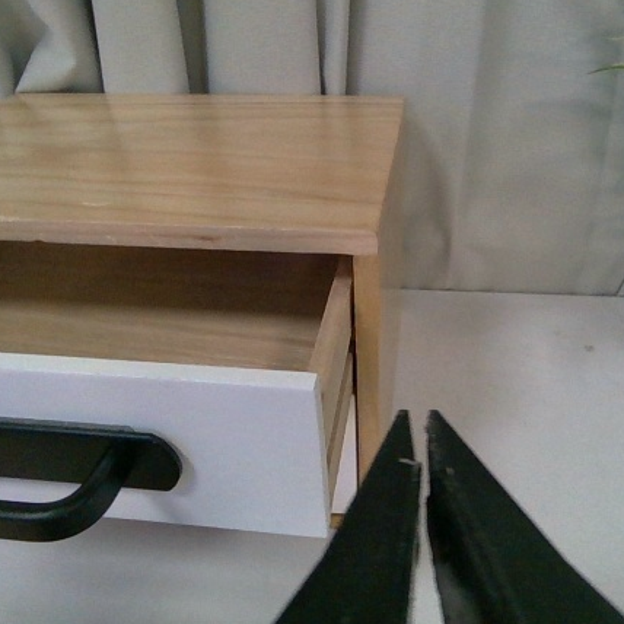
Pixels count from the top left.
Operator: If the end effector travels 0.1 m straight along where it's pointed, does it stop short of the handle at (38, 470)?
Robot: No
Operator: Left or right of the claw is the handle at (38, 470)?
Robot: Left
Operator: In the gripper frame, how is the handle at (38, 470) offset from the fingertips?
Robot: Left: 0.127 m, down: 0.095 m, forward: 0.077 m
